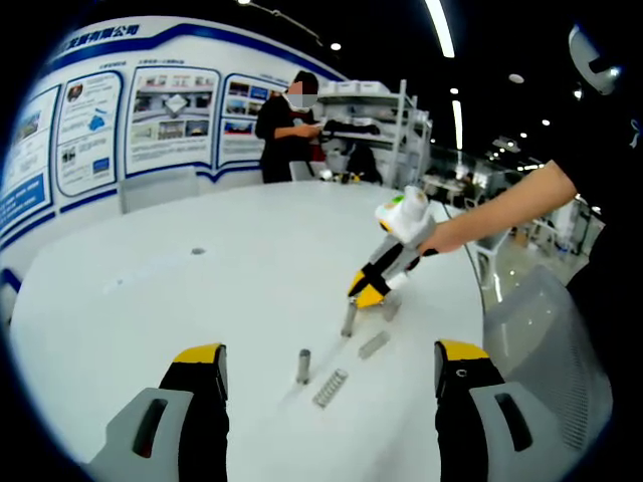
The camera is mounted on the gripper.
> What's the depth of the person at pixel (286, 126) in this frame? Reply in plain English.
Approximately 1391mm.
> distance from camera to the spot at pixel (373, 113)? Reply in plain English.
It's 3157mm away.
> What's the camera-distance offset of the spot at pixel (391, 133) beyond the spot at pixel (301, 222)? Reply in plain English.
About 1580mm further away.
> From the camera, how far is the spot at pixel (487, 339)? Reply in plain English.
Depth: 283mm.
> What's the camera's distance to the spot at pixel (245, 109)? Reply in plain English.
Estimated at 1932mm.
